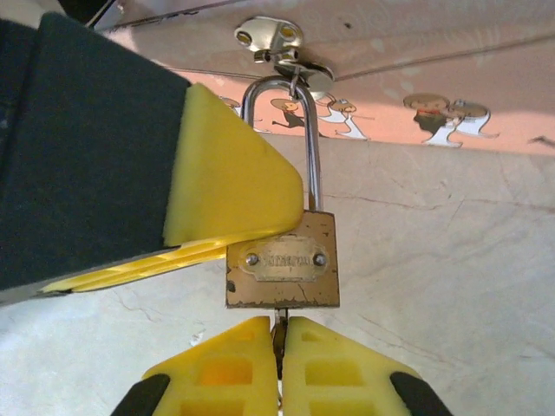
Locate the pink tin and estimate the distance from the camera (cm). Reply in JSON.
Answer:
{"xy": [434, 60], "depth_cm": 9.4}

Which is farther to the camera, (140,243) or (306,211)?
(306,211)

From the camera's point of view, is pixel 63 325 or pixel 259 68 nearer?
pixel 259 68

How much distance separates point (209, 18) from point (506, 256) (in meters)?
0.127

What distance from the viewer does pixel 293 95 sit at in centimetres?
11.5

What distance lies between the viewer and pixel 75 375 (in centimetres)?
21.9

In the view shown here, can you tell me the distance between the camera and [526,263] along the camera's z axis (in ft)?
0.369

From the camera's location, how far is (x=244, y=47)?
114mm

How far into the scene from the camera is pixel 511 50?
8.3 cm

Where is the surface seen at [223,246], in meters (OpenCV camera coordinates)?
(-0.012, 0.009, 0.085)

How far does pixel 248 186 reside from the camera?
78 mm

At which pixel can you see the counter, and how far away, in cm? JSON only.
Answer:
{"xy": [434, 259], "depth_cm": 12.8}

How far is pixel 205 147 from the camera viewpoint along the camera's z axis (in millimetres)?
71

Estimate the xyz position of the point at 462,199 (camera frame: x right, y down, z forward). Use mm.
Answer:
(72, -4, 128)

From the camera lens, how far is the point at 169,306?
0.192m

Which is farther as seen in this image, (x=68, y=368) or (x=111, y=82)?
(x=68, y=368)

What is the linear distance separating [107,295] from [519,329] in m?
0.222

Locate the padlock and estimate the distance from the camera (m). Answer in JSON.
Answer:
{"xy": [284, 259], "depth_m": 0.085}

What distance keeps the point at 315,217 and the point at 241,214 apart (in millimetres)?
22

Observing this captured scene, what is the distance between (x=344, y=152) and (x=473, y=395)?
10.6 centimetres

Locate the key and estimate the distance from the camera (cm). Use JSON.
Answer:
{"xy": [278, 327], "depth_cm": 8.4}
